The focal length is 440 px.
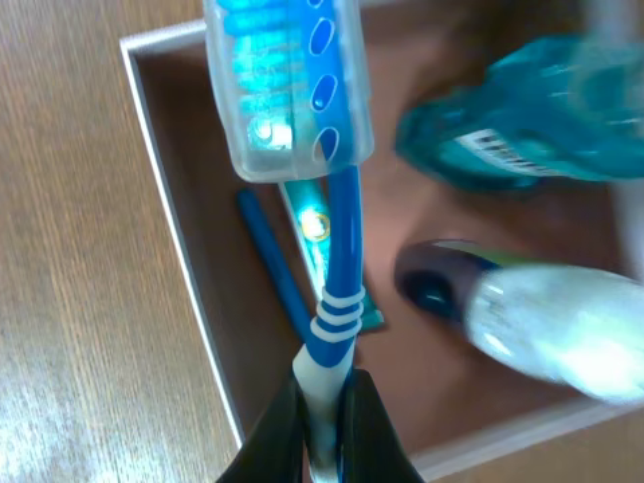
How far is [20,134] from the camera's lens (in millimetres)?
222

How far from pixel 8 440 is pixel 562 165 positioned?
30.7cm

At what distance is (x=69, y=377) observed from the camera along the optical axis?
0.24m

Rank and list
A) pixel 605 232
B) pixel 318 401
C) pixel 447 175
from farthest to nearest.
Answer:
pixel 447 175
pixel 605 232
pixel 318 401

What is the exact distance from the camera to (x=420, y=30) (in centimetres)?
25.5

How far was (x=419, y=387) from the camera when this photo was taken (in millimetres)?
277

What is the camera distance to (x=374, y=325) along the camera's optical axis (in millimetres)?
264

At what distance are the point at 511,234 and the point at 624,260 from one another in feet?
0.26

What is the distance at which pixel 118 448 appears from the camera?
0.25 metres

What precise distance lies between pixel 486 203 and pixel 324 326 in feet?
0.72

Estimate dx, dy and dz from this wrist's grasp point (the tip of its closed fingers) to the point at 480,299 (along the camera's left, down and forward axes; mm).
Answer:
(-67, -11, 80)

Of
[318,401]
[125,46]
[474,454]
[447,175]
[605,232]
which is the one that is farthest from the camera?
[447,175]

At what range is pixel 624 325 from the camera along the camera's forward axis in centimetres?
14.7

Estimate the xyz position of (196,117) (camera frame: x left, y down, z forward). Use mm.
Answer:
(69, -68, 236)

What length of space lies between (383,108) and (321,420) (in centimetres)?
20.7

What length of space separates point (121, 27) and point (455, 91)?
0.19m

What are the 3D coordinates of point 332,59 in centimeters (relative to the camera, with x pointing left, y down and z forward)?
(-0.2, -3.0, 7.1)

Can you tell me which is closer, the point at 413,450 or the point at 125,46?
the point at 125,46

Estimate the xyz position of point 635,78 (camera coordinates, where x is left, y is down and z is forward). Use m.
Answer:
(-0.087, -0.045, 0.123)

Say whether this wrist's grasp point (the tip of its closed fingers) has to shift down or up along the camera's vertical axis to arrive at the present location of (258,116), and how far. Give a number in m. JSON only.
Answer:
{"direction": "up", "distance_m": 0.056}

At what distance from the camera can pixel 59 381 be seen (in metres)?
0.24

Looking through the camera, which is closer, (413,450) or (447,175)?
(413,450)

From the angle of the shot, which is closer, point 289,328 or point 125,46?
point 125,46

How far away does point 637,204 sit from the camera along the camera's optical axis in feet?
0.63

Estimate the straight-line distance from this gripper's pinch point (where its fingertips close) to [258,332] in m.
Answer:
0.16

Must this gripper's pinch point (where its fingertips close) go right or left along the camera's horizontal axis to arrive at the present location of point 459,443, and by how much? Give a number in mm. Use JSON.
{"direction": "right", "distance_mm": 64}

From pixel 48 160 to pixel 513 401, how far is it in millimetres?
267
